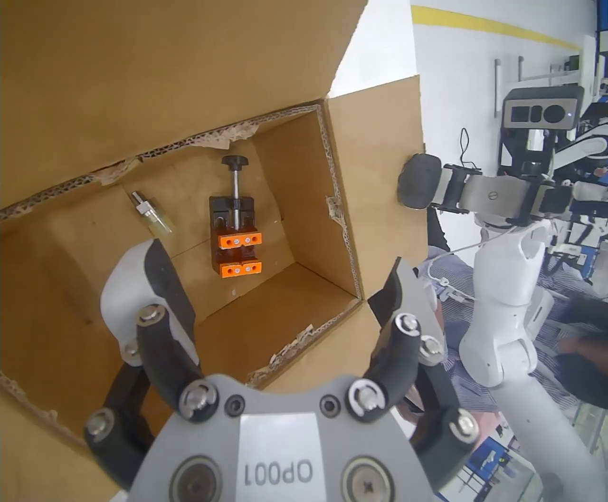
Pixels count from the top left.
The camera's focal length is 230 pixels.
| lens-to-little metal fitting @ 150,216 distance | 27 cm |
| farthest of point 63,242 and point 234,431 | point 63,242 |
| point 62,435 distance from lens | 15 cm |
| shallower of point 530,381 and point 231,161 | point 231,161 |
| point 530,381 / the little metal fitting @ 150,216 distance | 68 cm |
| point 62,435 → point 63,242 length | 19 cm |
| point 219,48 distance from point 234,431 | 15 cm |
| range to point 473,85 | 175 cm |
